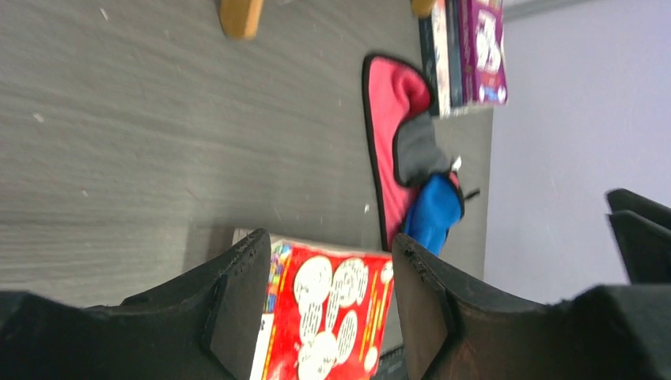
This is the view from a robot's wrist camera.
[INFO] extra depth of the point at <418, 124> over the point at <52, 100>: 29.9 cm
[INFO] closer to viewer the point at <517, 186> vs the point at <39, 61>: The point at <39, 61>
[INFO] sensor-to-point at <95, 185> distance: 20.2 cm
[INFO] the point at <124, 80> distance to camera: 21.2 cm
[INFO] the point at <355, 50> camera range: 39.5 cm
